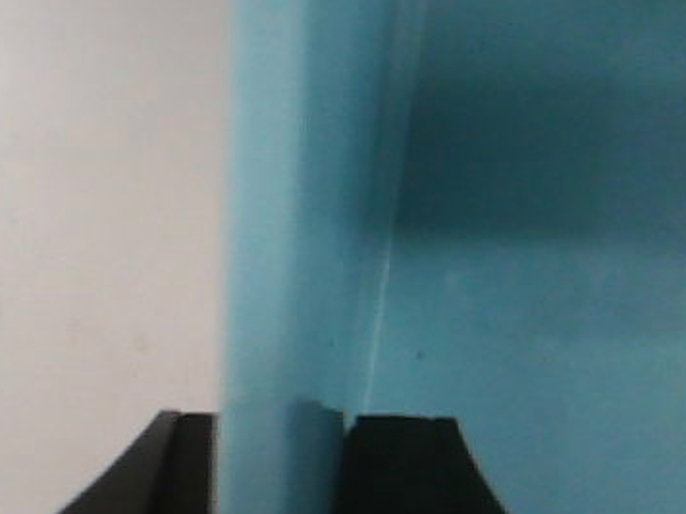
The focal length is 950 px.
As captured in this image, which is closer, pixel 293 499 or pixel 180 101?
pixel 293 499

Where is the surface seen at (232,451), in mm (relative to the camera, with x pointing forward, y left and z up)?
(100, 12, -21)

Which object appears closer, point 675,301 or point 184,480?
point 184,480

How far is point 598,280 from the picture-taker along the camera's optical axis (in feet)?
0.563

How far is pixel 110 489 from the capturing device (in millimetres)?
92

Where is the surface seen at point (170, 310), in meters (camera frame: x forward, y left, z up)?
(0.199, 0.036, -0.011)

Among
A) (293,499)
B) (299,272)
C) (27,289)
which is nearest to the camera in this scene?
(293,499)

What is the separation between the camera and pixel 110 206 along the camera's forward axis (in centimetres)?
19.6

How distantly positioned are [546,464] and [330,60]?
86 mm

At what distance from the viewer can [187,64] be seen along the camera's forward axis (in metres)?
0.187

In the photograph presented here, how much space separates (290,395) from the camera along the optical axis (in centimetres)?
11.8

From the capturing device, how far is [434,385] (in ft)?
0.594

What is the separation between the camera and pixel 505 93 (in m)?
0.169

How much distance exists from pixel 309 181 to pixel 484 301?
4.3 cm

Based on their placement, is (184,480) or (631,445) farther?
(631,445)

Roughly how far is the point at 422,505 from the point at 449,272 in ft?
0.283

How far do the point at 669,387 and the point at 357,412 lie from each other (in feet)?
0.183

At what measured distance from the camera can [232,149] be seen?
0.614ft

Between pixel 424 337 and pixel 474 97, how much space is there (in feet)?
0.148

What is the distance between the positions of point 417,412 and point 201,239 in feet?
0.183

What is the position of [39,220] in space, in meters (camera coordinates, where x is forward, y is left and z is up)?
(0.197, 0.064, 0.008)

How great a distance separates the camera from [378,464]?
10.2cm

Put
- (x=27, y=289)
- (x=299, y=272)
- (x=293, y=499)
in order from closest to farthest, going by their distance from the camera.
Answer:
(x=293, y=499), (x=299, y=272), (x=27, y=289)
